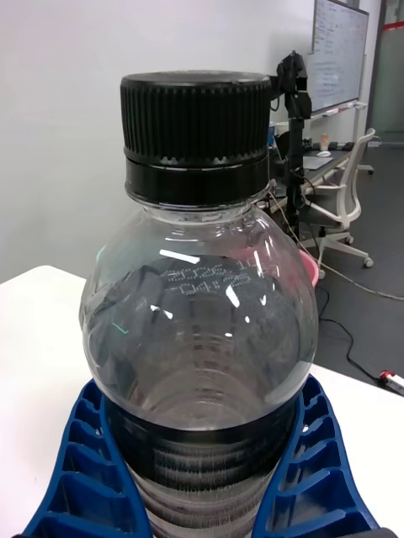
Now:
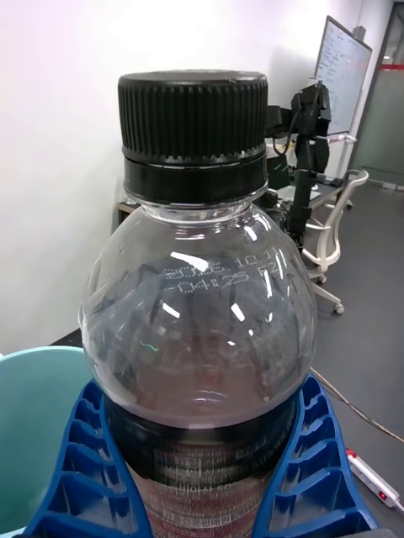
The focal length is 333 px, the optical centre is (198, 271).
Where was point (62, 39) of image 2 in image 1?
[91, 64]
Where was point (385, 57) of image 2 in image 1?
[387, 17]
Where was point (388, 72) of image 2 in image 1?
[393, 31]
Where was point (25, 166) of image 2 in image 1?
[76, 171]
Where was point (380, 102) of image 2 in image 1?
[388, 63]
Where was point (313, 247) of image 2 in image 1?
[333, 207]
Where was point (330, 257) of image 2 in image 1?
[351, 214]
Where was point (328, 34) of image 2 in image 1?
[319, 8]
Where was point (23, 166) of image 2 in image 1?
[75, 172]
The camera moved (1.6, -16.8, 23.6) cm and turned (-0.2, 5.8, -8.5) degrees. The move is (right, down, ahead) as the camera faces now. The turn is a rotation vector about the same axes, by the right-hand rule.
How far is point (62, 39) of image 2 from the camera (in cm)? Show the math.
Same point in image 1: (91, 64)
Lens distortion: too large to triangulate
Depth by eye ≈ 126.0 cm
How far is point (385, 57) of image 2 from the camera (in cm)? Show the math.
Same point in image 1: (387, 17)
Lens distortion: too large to triangulate
Depth by eye ≈ 536.5 cm
